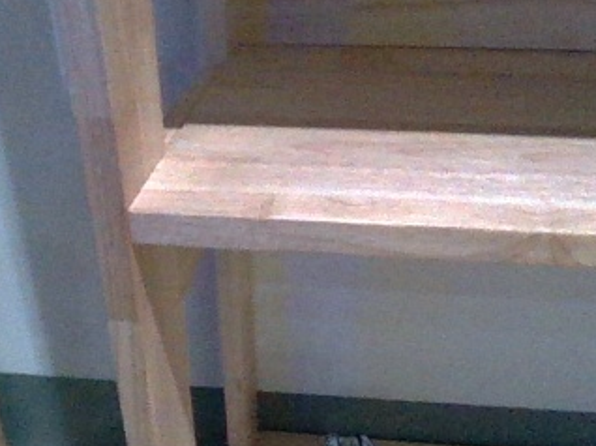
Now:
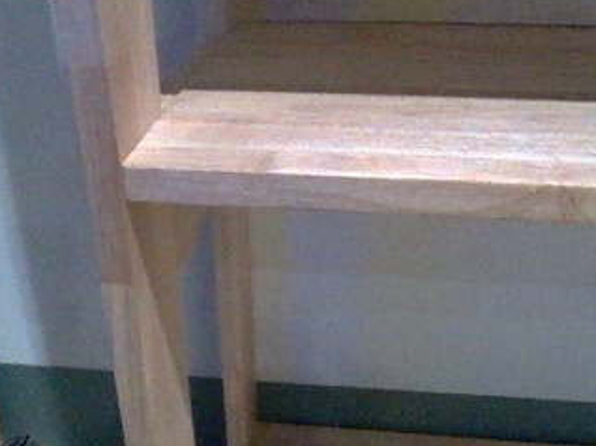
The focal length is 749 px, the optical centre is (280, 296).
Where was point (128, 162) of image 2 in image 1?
[133, 206]
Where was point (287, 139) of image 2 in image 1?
[287, 181]
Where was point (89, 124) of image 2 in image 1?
[96, 172]
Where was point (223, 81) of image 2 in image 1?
[225, 114]
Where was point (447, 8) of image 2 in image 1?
[444, 33]
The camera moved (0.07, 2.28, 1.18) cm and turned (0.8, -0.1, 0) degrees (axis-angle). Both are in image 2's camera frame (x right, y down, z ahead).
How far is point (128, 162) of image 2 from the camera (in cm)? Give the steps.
Same point in image 1: (133, 206)
Lens distortion: small
Without the rotation = (133, 206) rotated by (-0.8, 0.1, 0) degrees = (135, 217)
Disparity in y = 217 − 162 = 55 px
Pixels from centre = 217 − 296 = -79 px
Depth = (focal length × move down − pixels from centre × move ahead) / disparity = (749 × 2.28 − (-79) × 1.18) / 55 = (1707.72 − (-93.22)) / 55 = 1800.94 / 55 = 32.7 cm
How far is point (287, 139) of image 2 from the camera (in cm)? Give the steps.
Same point in image 1: (287, 181)
Lens distortion: small
Without the rotation = (287, 181) rotated by (-0.8, 0.1, 0) degrees = (288, 192)
Disparity in y = 192 − 139 = 53 px
Pixels from centre = 192 − 296 = -104 px
Depth = (focal length × move down − pixels from centre × move ahead) / disparity = (749 × 2.28 − (-104) × 1.18) / 53 = (1707.72 − (-122.72)) / 53 = 1830.44 / 53 = 34.5 cm
